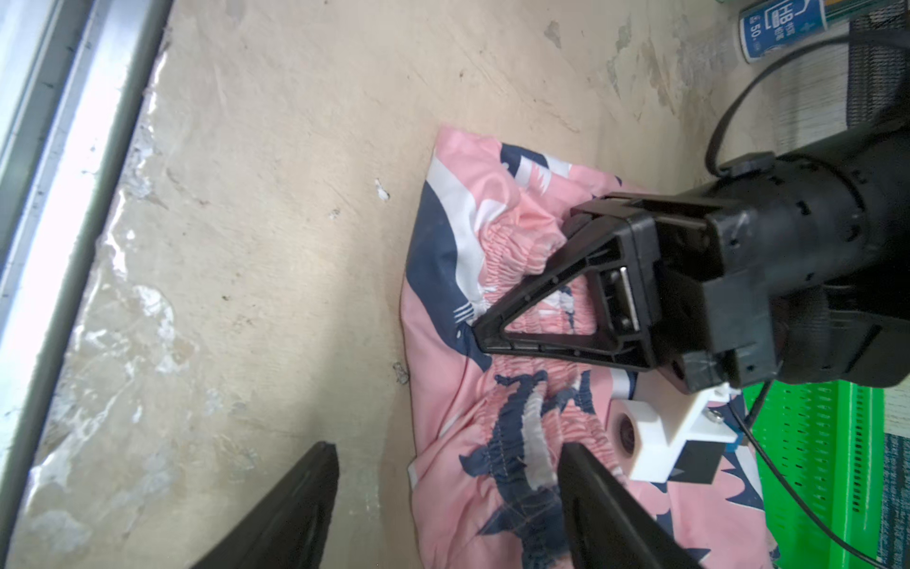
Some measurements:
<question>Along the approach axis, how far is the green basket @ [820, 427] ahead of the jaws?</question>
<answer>0.146 m in the pointing direction.</answer>
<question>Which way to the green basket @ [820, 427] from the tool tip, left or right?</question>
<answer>Right, I think.</answer>
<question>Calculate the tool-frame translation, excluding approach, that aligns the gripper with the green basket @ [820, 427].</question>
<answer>It's 0.337 m to the right and 0.154 m down in the gripper's frame.</answer>
